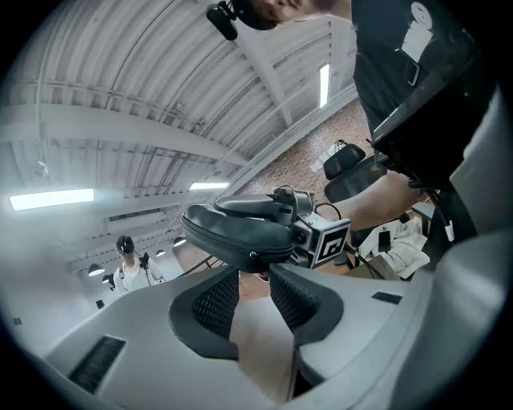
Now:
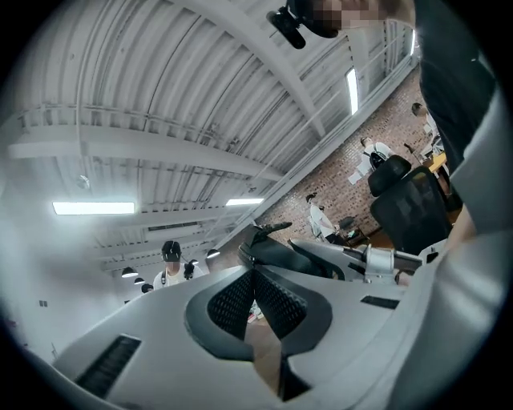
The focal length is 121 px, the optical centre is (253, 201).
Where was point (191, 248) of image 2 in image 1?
[156, 238]
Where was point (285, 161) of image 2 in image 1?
[252, 146]
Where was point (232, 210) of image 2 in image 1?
[197, 195]
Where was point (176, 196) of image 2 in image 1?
[137, 181]
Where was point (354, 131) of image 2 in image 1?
[321, 123]
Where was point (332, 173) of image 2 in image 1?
[295, 161]
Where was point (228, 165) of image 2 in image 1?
[192, 147]
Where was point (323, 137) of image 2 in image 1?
[290, 126]
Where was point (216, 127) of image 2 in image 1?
[182, 107]
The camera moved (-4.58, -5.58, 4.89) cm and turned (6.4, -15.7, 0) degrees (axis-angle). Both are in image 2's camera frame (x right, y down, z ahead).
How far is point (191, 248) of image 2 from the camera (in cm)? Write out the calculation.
In image 1: (156, 238)
Lens distortion: too large to triangulate
Depth by eye ≈ 511.5 cm
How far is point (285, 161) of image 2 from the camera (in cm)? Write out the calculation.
In image 1: (252, 146)
Lens distortion: small
Without the rotation = (252, 146) rotated by (-6.4, 15.7, 0) degrees = (285, 160)
Parallax in y = 160 - 161 = -1 px, too small to triangulate
Depth by eye ≈ 338.8 cm
